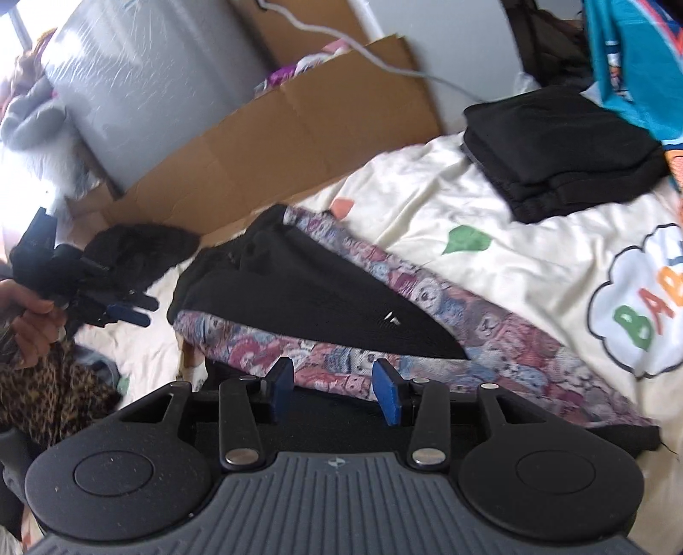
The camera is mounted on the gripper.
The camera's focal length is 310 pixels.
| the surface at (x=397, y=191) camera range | 17 in |
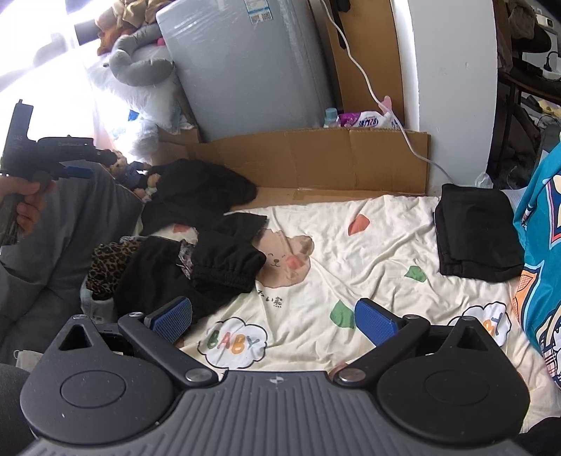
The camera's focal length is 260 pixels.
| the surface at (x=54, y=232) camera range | 24 in |
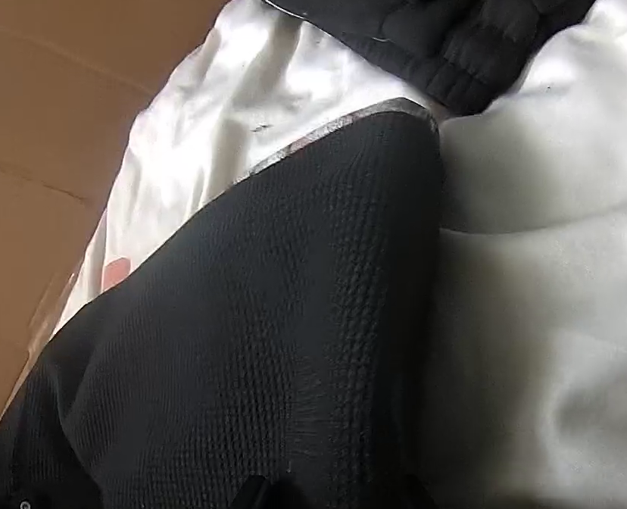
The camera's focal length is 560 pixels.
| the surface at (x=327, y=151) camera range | 6 in |
